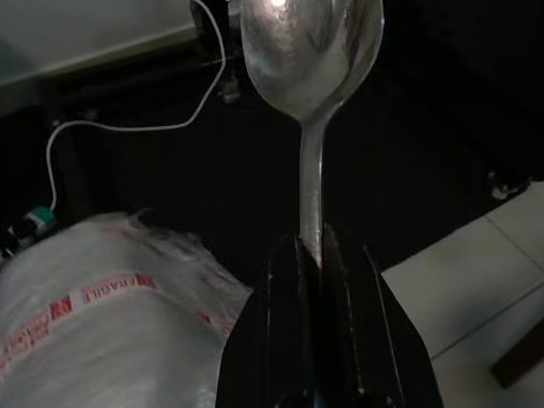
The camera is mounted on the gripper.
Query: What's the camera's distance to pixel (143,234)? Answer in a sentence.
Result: Pixel (143,234) appears at a camera distance of 0.771 m.
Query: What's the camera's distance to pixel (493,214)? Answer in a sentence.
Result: Pixel (493,214) appears at a camera distance of 1.089 m.
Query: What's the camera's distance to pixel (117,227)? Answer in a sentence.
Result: Pixel (117,227) appears at a camera distance of 0.760 m.
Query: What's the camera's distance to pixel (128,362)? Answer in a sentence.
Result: Pixel (128,362) appears at a camera distance of 0.590 m.
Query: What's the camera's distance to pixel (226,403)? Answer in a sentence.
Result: Pixel (226,403) appears at a camera distance of 0.072 m.
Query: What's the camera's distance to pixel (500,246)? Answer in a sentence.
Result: Pixel (500,246) appears at a camera distance of 1.035 m.
